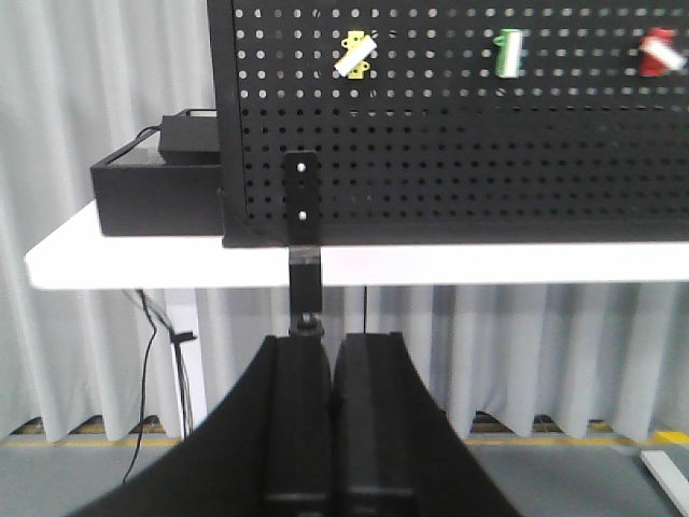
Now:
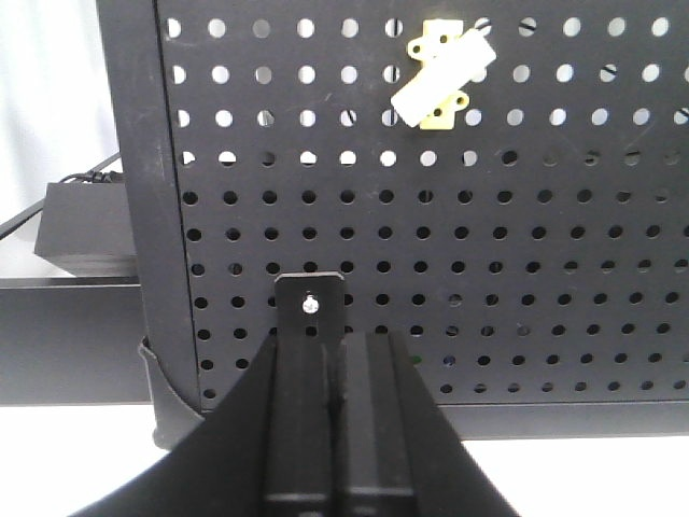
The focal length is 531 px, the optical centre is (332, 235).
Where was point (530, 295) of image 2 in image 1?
[406, 163]
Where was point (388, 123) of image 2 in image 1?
[335, 77]
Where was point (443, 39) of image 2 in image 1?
[355, 39]
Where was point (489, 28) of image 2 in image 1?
[376, 34]
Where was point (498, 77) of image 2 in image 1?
[382, 55]
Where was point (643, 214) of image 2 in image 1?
[454, 120]
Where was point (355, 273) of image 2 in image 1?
[322, 151]
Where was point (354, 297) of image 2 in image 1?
[322, 164]
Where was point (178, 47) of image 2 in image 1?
[242, 42]
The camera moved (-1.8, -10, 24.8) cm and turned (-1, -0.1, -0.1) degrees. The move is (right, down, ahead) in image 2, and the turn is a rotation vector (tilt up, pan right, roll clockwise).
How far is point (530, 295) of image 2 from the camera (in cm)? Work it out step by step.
Match in image 1: (406, 163)
Lens distortion: small
With the camera's turn undone = (406, 163) rotated by (1, 0.1, 0.1) degrees = (407, 154)
Disparity in y = 154 - 295 = -141 px
Pixels from centre = 154 - 235 = -81 px
Depth = (focal length * move down - pixels from centre * move ahead) / disparity = (531 * (-10) - (-81) * 24.8) / (-141) = (-5310 - (-2008.8)) / (-141) = -3301.2 / (-141) = 23.4 cm
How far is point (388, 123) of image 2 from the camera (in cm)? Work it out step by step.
Match in image 1: (335, 77)
Lens distortion: small
With the camera's turn undone = (335, 77) rotated by (1, 0.1, 0.1) degrees = (336, 67)
Disparity in y = 67 - 123 = -56 px
Pixels from centre = 67 - 235 = -168 px
Depth = (focal length * move down - pixels from centre * move ahead) / disparity = (531 * (-10) - (-168) * 24.8) / (-56) = (-5310 - (-4166.4)) / (-56) = -1143.6 / (-56) = 20.4 cm
